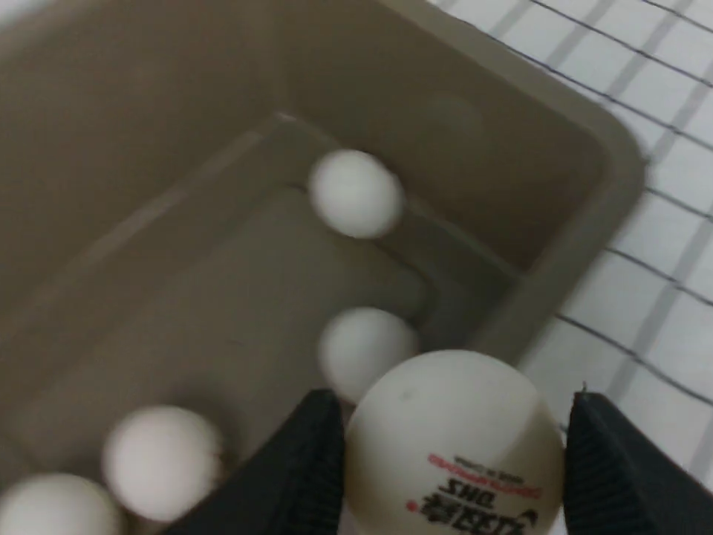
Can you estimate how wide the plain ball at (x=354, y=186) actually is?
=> about 4.7 cm
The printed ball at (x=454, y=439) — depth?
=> about 10.5 cm
